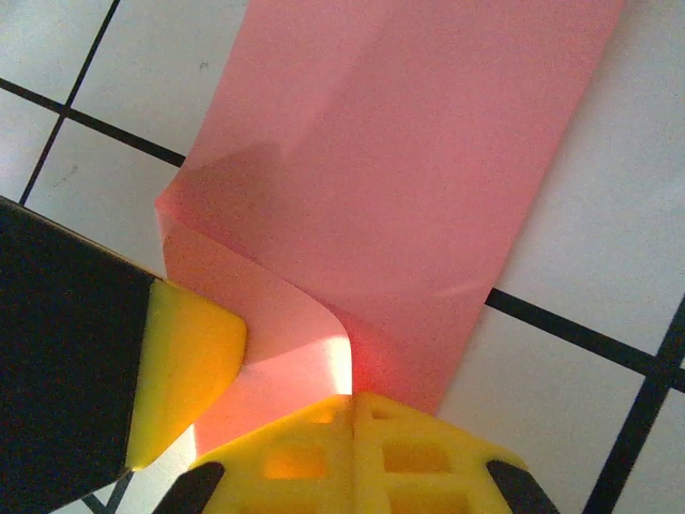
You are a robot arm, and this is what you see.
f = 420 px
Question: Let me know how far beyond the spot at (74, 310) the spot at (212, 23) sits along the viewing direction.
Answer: The spot at (212, 23) is farther from the camera than the spot at (74, 310) by 7.0 centimetres.

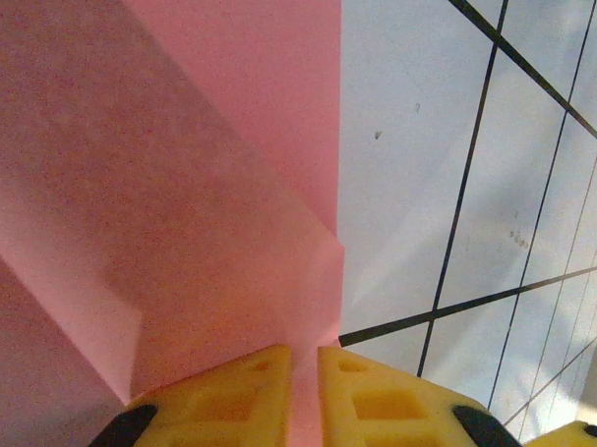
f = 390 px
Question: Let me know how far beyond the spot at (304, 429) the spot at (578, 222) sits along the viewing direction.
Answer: The spot at (578, 222) is farther from the camera than the spot at (304, 429) by 17.7 centimetres.

